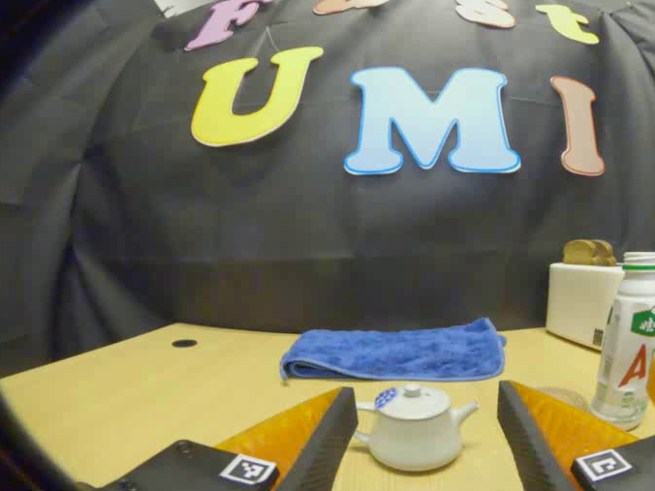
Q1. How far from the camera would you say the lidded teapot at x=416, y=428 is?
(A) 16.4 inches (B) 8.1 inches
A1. B

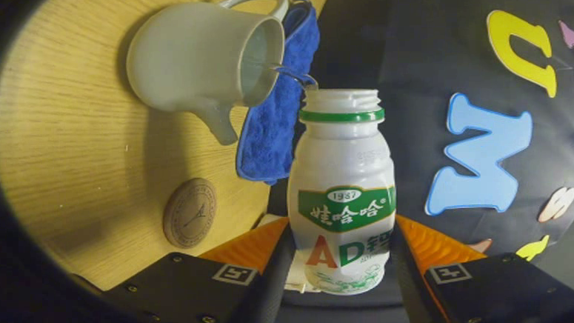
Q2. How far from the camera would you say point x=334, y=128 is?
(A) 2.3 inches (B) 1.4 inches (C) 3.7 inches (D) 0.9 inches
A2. C

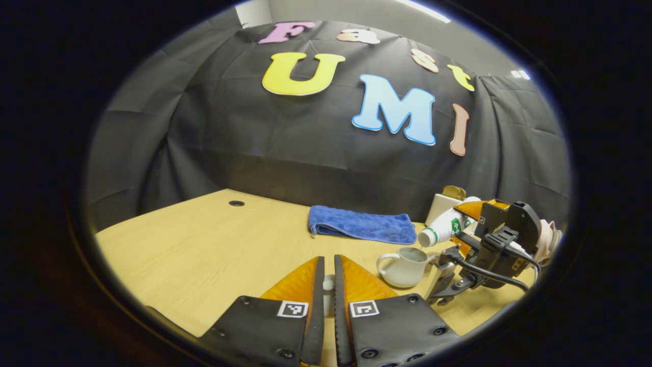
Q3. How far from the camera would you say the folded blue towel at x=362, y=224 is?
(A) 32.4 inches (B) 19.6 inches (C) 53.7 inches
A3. B

